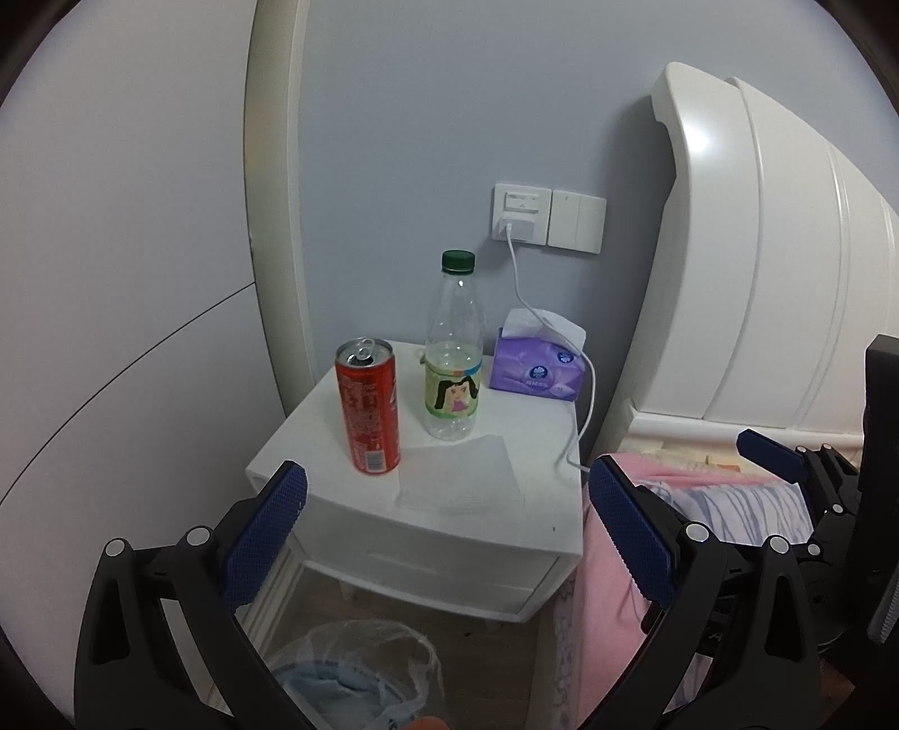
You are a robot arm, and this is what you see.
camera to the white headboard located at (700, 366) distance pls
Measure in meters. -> 0.367 meters
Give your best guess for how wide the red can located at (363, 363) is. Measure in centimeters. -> 5.2 centimeters
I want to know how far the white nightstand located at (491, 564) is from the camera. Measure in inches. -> 13.5 inches
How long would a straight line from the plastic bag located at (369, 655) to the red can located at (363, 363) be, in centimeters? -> 42.2 centimeters
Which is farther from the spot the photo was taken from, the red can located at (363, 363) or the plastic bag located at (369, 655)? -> The plastic bag
